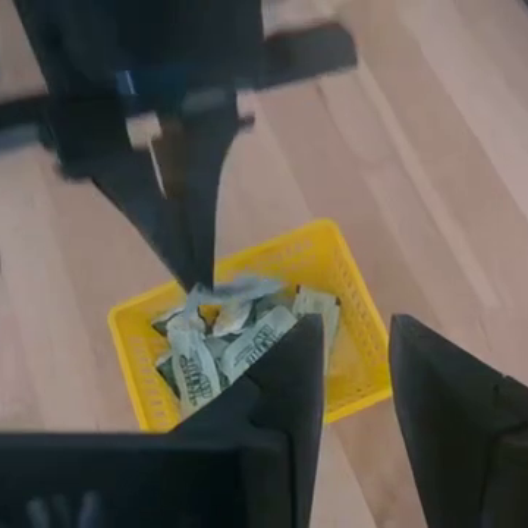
Operator: Tell me how far into the scene the yellow tray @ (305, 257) sits, measured from the camera.
[A] 18 centimeters
[B] 59 centimeters
[C] 10 centimeters
[D] 32 centimeters
Robot: D
Operator: Relative to the gripper, how far over to the left or right is the yellow tray? (in cm) Roughly is fine.
Robot: left by 1 centimeter
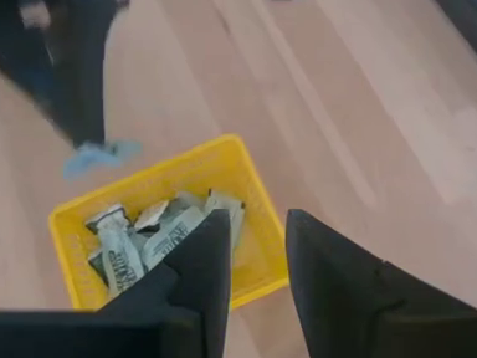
Operator: Tell me how far into the scene the yellow tray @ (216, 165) sits, measured from the camera.
[A] 61 centimeters
[B] 113 centimeters
[C] 33 centimeters
[D] 210 centimeters
Robot: C
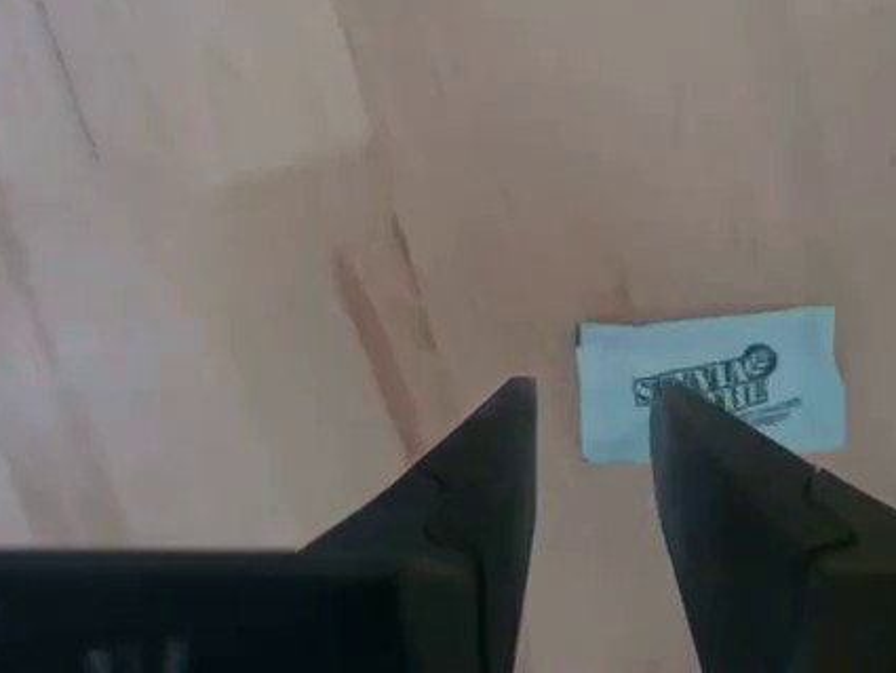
Operator: Tell me how far into the scene the green packet sits, measured from the camera.
[A] 22 centimeters
[B] 33 centimeters
[C] 10 centimeters
[D] 15 centimeters
Robot: D
